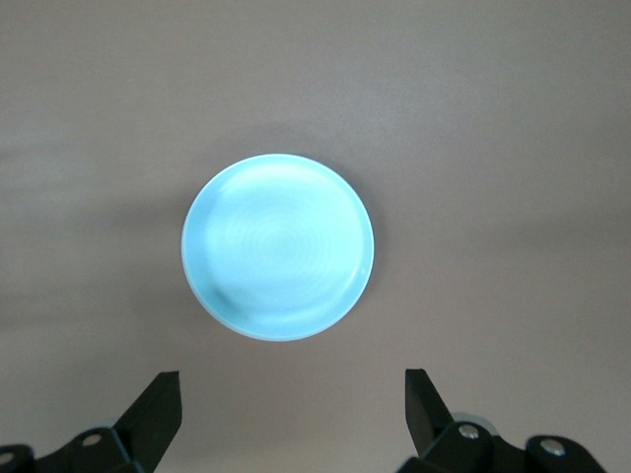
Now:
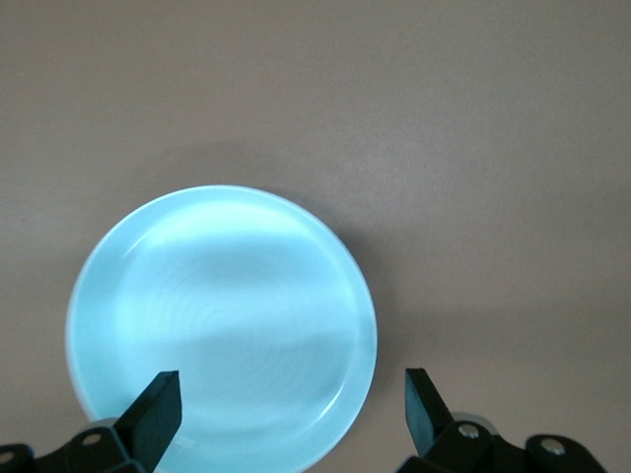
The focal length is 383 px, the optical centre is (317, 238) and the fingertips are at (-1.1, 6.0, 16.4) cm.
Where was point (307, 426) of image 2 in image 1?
[329, 303]
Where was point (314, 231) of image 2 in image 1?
[334, 182]
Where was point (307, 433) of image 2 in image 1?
[329, 306]
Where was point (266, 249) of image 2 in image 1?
[303, 194]
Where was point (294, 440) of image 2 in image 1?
[321, 312]
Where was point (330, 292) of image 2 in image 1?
[345, 220]
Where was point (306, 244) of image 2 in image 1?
[329, 190]
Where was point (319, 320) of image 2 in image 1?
[338, 238]
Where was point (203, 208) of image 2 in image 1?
[262, 168]
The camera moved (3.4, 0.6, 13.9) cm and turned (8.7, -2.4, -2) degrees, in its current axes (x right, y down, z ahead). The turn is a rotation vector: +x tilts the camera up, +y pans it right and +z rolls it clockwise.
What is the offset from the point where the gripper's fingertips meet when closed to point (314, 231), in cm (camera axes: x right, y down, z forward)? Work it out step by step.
Match in image 1: (334, 182)
Lens distortion: small
Corrected for the turn = (334, 182) rotated by (-8.7, 2.4, 2) degrees = (351, 241)
Parallax in x = 351 - 314 = 37 px
Pixels from centre = 351 - 317 = 34 px
Depth = (focal length * move right - pixels from centre * move ahead) / parallax = (383 * 3.4 - 34 * 13.9) / 37 = (1302.2 - 472.6) / 37 = 829.6 / 37 = 22.4 cm
Right of the camera = (x - centre x) * depth / focal length = (314 - 317) * 22.4 / 383 = -0.2 cm
Down from the camera = (y - centre y) * depth / focal length = (231 - 238) * 22.4 / 383 = -0.4 cm
Offset = (right, down, depth) - fingertips = (-0.2, -0.4, 22.4) - (-1.1, 6.0, 16.4) = (0.9, -6.4, 6.0) cm
Between the fingers? no
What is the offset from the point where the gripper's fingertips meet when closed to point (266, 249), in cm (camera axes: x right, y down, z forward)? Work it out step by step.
Match in image 1: (303, 194)
Lens distortion: small
Corrected for the turn = (303, 194) rotated by (-8.7, 2.4, 2) degrees = (320, 252)
Parallax in x = 320 - 266 = 54 px
Pixels from centre = 320 - 317 = 3 px
Depth = (focal length * move right - pixels from centre * move ahead) / parallax = (383 * 3.4 - 3 * 13.9) / 54 = (1302.2 - 41.7) / 54 = 1260.5 / 54 = 23.3 cm
Right of the camera = (x - centre x) * depth / focal length = (266 - 317) * 23.3 / 383 = -3.1 cm
Down from the camera = (y - centre y) * depth / focal length = (249 - 238) * 23.3 / 383 = 0.7 cm
Offset = (right, down, depth) - fingertips = (-3.1, 0.7, 23.3) - (-1.1, 6.0, 16.4) = (-2.0, -5.3, 6.9) cm
Between the fingers? no
